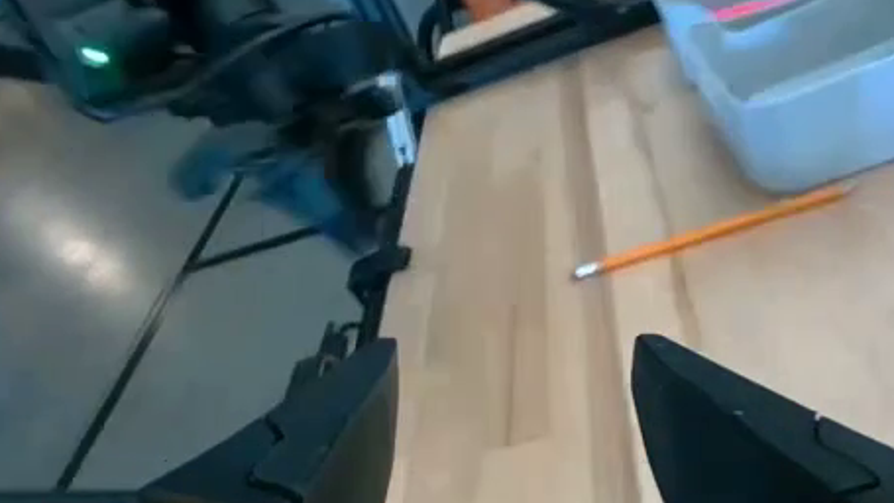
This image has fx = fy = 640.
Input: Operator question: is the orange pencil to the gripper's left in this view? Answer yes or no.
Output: No
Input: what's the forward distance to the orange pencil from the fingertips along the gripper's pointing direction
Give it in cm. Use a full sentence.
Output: The orange pencil lies ahead of the gripper tips, along the gripper axis, by 29.3 cm.
